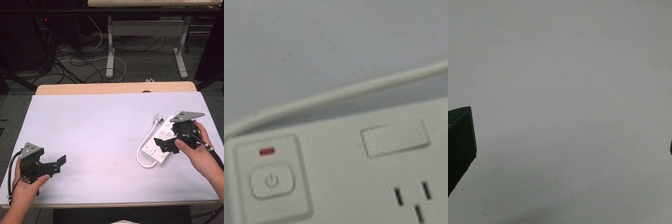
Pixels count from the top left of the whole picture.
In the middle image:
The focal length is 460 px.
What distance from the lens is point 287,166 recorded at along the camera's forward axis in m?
0.199

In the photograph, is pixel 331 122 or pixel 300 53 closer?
pixel 331 122

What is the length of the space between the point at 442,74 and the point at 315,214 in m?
0.113

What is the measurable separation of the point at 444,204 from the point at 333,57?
0.340ft

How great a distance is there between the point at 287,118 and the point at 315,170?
4.6 centimetres

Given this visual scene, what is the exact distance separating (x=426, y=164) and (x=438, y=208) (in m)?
0.020

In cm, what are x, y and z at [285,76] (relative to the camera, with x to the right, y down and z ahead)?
(-2.8, -2.0, 25.1)

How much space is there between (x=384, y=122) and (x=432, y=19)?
0.303 ft

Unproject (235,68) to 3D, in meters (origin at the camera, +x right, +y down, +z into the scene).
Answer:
(-0.055, -0.025, 0.251)

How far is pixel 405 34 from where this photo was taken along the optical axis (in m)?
0.267

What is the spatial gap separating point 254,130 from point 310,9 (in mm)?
85

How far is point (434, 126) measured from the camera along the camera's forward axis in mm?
213

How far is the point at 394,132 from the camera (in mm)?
210

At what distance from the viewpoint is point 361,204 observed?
0.196 m

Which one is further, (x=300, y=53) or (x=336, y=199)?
(x=300, y=53)

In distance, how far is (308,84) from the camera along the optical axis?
0.815 ft

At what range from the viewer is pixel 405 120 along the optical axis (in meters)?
0.213

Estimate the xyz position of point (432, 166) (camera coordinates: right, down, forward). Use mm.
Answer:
(43, 24, 204)

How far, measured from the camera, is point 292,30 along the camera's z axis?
0.866ft

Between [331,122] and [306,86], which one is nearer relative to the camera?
[331,122]

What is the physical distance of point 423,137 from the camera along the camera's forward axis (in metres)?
0.209
